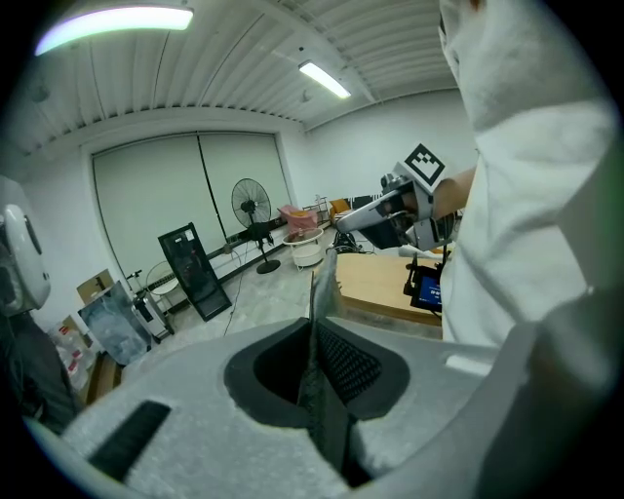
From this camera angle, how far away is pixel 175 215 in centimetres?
181.1

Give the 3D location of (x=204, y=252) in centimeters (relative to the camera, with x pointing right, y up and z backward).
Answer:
(-116.1, -8.6, -138.5)

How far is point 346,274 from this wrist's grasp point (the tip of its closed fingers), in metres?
0.929

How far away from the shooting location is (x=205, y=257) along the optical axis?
1400 millimetres

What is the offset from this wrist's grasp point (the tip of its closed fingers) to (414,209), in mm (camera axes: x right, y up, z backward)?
(140, 105, -74)

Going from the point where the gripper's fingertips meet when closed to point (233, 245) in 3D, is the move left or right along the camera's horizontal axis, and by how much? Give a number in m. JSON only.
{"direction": "left", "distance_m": 1.490}

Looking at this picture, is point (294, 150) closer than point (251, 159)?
No

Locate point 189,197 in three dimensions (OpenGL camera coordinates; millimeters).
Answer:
(-2006, 785, -1948)

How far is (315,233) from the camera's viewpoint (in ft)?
7.602

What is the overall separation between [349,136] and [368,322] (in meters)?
3.792

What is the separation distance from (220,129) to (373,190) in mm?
3536

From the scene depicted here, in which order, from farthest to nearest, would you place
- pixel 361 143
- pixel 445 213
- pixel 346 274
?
pixel 361 143 > pixel 346 274 > pixel 445 213

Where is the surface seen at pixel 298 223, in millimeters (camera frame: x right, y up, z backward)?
(-258, 429, -2910)

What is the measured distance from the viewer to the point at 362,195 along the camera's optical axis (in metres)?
3.488

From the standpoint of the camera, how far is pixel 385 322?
1.029 metres

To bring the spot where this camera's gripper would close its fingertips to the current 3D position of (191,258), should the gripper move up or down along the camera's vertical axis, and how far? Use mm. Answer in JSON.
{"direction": "down", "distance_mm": 91}

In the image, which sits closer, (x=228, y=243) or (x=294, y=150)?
(x=228, y=243)

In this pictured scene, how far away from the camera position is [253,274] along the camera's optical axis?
2.340 metres

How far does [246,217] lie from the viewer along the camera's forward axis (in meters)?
2.160

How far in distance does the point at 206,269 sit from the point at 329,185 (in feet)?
11.556

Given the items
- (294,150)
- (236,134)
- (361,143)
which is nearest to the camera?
(236,134)

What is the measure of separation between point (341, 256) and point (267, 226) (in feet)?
7.007

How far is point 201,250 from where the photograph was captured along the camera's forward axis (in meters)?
1.361

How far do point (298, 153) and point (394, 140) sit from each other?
2.309m

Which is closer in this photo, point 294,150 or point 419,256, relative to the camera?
point 419,256

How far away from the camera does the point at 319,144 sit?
11.485ft

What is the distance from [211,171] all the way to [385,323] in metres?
3.279
